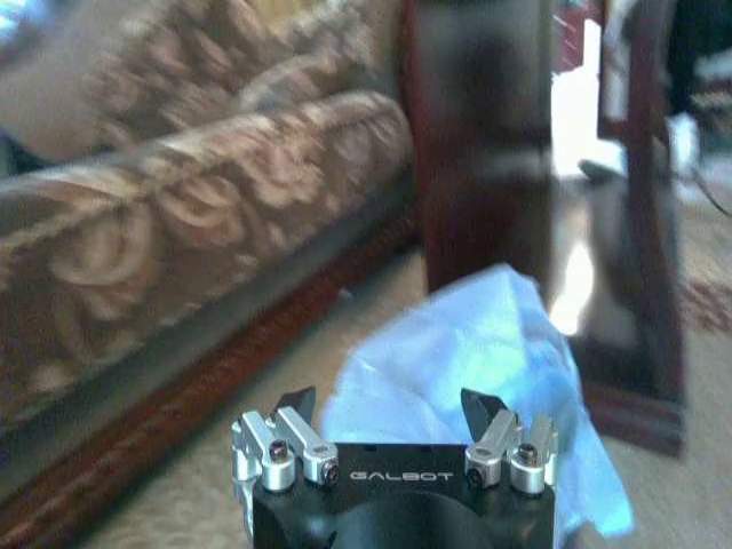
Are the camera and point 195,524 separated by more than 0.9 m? Nope.
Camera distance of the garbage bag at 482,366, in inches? 13.6 in, roughly.
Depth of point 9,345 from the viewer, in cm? 46.2 cm from the camera.
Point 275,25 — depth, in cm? Estimated at 156.4 cm.
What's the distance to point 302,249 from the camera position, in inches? It's roughly 36.8 in from the lens.
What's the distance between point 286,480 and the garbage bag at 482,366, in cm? 25.6 cm
